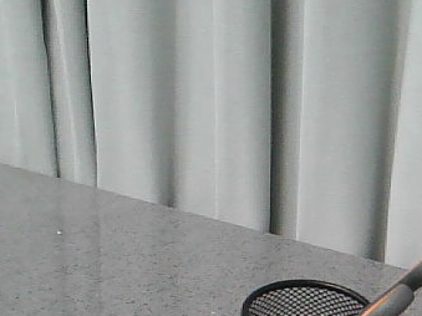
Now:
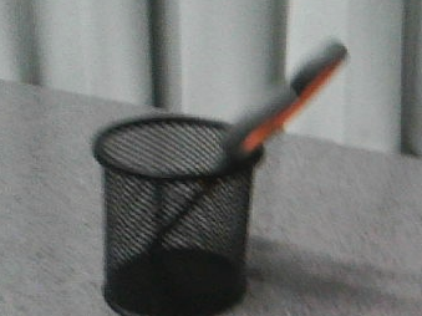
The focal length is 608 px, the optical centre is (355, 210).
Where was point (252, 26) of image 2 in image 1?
[363, 170]
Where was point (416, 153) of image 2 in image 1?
out of view
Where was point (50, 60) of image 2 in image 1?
[185, 183]
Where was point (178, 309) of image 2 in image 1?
out of view
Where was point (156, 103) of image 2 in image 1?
[271, 226]
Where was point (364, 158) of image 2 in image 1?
out of view
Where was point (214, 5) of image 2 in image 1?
[333, 151]
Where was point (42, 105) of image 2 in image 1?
[179, 229]
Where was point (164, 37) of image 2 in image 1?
[285, 172]
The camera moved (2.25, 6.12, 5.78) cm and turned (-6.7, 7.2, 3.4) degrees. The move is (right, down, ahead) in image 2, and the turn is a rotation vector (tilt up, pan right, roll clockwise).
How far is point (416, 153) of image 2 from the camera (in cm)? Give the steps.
In image 1: out of view, so can't triangulate
Depth: about 66.5 cm
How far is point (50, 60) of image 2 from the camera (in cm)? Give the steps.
In image 1: (185, 183)
Lens distortion: small
Without the rotation = (185, 183) rotated by (6.7, -7.2, -3.4) degrees = (93, 121)
Disparity in y = 121 - 60 = 61 px
Pixels from centre = 121 - 210 = -89 px
Depth = (focal length * move down - pixels from centre * move ahead) / disparity = (608 * 6.12 - (-89) * 5.78) / 61 = (3720.96 - (-514.42)) / 61 = 4235.38 / 61 = 69.4 cm
